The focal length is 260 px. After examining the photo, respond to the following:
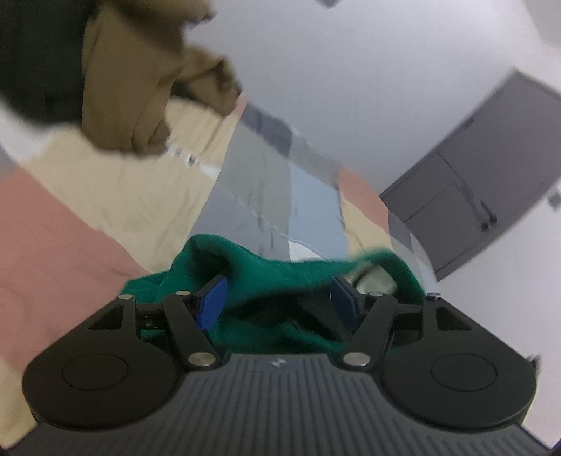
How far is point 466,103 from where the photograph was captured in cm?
155.8

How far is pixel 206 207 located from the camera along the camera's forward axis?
387mm

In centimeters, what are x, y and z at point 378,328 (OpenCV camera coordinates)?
(3.2, 3.5, 7.3)

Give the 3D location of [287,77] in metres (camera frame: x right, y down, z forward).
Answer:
(0.065, -0.934, 1.556)

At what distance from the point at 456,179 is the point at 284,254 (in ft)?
5.740

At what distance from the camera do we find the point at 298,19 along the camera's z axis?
1283mm

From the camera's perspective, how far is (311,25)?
1.306 meters

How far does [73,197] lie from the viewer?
0.787 ft

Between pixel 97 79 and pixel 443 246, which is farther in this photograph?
pixel 443 246

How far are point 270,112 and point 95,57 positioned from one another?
1.567 metres

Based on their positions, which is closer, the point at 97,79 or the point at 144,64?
the point at 97,79

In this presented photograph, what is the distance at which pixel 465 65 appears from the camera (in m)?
1.341

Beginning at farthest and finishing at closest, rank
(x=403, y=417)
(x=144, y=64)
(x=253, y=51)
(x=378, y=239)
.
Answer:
(x=253, y=51)
(x=378, y=239)
(x=144, y=64)
(x=403, y=417)

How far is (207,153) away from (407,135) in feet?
6.055

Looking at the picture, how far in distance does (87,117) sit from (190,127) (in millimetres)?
239

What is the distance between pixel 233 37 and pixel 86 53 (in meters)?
1.442

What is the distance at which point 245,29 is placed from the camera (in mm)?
1332

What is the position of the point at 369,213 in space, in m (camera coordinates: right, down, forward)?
(0.283, -0.015, 0.775)

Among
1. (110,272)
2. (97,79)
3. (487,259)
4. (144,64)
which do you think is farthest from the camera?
(487,259)

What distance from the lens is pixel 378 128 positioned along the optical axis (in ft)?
5.854

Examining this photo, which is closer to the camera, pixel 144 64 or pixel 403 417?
pixel 403 417

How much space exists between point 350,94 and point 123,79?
5.419ft

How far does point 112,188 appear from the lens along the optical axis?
0.947 feet
